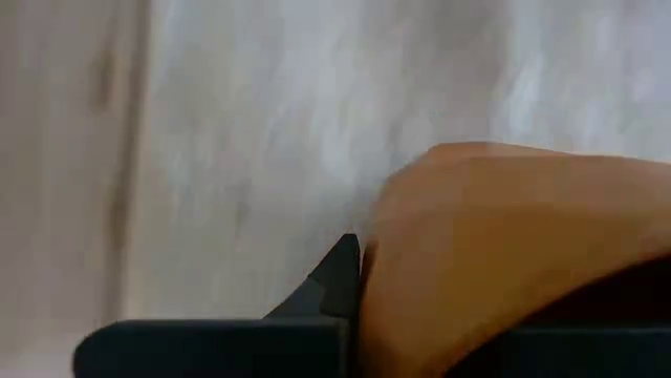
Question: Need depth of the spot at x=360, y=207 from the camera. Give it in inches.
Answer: It's about 6.0 inches away.

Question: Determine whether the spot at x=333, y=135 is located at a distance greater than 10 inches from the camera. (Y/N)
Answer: N

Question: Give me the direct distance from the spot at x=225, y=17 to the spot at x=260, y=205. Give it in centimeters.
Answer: Straight line: 9.3 centimeters.

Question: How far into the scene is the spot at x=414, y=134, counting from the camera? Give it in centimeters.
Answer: It's 15.7 centimeters away.

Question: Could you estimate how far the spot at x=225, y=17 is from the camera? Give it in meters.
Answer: It's about 0.163 meters away.

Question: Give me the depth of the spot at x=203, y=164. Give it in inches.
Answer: Maybe 6.1 inches.

